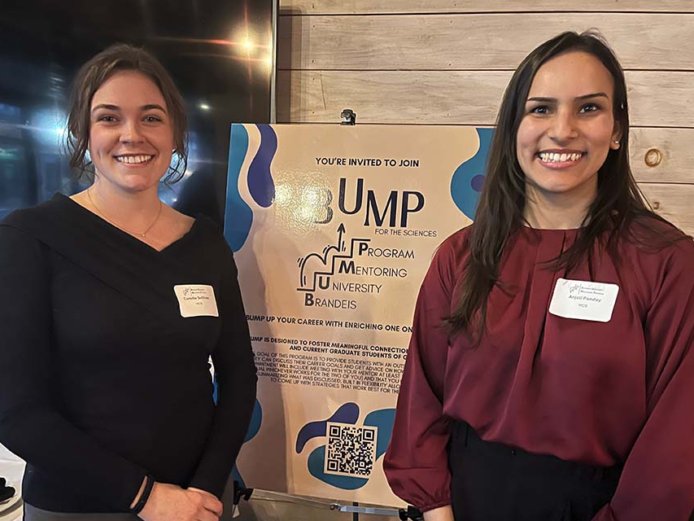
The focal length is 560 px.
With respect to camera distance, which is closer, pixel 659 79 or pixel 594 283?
pixel 594 283

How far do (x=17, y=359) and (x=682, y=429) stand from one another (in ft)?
3.61

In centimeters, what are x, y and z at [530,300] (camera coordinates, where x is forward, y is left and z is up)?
(97, -31, -7)

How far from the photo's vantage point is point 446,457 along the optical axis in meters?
1.09

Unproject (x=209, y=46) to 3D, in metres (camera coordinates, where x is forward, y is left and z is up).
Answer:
(1.81, 0.45, 0.69)

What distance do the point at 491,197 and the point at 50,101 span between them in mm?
1570

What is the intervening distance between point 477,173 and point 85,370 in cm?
111

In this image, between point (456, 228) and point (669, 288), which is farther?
point (456, 228)

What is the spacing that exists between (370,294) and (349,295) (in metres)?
0.06

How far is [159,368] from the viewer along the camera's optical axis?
1.10 meters

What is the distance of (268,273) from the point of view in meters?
1.64

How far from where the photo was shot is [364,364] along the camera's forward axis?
5.28 ft

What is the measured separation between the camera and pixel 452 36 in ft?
5.91

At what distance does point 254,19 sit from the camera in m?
1.79

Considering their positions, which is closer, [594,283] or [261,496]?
[594,283]

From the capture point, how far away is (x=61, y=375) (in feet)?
3.43

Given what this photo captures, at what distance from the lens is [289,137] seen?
164cm

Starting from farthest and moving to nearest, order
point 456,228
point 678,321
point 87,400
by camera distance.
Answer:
point 456,228, point 87,400, point 678,321

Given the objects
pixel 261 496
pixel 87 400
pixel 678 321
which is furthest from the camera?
pixel 261 496

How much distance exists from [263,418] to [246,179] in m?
0.71

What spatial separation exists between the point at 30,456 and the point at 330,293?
0.85 m

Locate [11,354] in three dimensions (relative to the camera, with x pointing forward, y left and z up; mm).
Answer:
(982, 595, -167)

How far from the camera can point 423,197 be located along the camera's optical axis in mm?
1588
